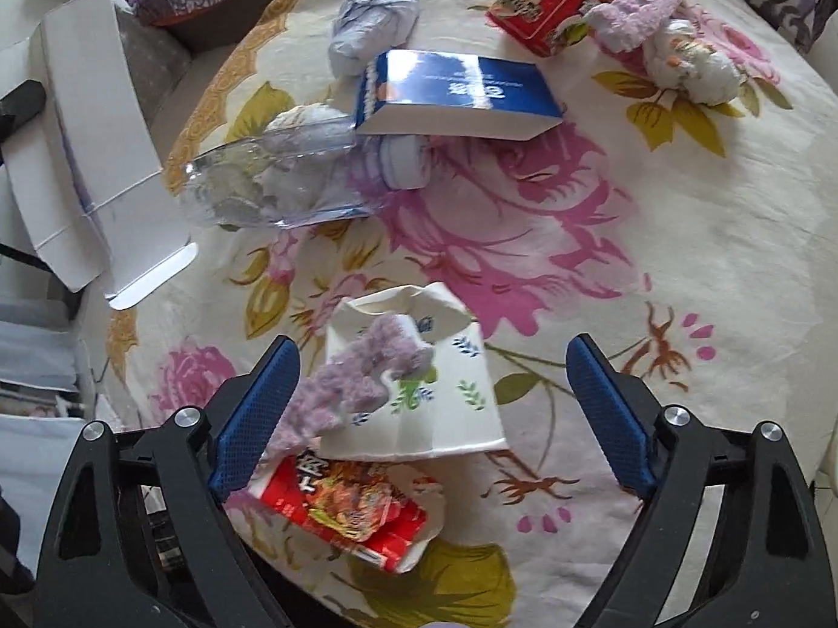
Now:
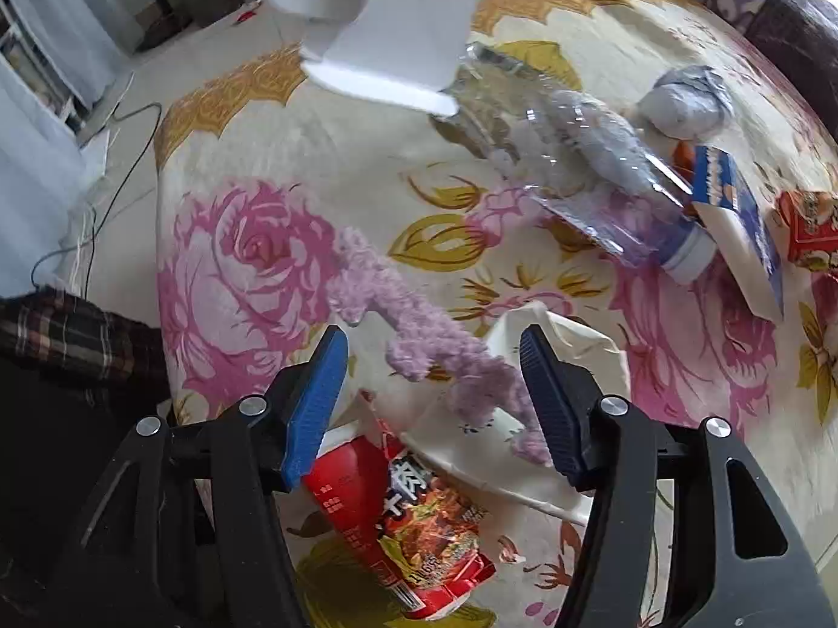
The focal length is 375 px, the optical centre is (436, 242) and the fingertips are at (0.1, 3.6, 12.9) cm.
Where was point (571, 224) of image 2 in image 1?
[320, 222]
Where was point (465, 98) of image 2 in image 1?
[222, 197]
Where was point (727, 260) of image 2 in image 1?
[435, 132]
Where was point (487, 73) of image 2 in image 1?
[210, 176]
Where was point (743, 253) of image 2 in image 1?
[443, 114]
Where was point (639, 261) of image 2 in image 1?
[386, 198]
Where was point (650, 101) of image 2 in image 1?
[332, 66]
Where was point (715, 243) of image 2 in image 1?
[407, 134]
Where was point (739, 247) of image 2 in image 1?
[434, 114]
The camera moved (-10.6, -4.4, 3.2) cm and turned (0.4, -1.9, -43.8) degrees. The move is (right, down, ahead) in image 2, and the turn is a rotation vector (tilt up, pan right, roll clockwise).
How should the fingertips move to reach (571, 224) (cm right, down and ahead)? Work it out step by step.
Same point in image 1: (320, 222)
Lens distortion: small
Without the rotation = (320, 222) rotated by (-0.4, 1.9, 43.8) degrees = (377, 155)
Shift in x = 377 − 571 = -194 px
Pixels from centre = 377 − 436 = -59 px
Depth = (focal length × move right − pixels from centre × move ahead) / shift = (375 × (-10.6) − (-59) × 3.2) / (-194) = (-3975 − (-188.8)) / (-194) = -3786.2 / (-194) = 19.5 cm
Right of the camera ≈ 7.4 cm
Down from the camera ≈ -1.0 cm
From the fingertips = (right, down, depth) − fingertips = (7.4, -1.0, 19.5) − (0.1, 3.6, 12.9) = (7.3, -4.6, 6.6) cm
Between the fingers? no
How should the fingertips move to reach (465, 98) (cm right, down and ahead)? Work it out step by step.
Same point in image 1: (222, 197)
Lens distortion: too large to triangulate
Depth by eye ≈ 21.1 cm
Right of the camera ≈ 1.8 cm
Down from the camera ≈ -8.5 cm
From the fingertips = (right, down, depth) − fingertips = (1.8, -8.5, 21.1) − (0.1, 3.6, 12.9) = (1.7, -12.1, 8.2) cm
Between the fingers? no
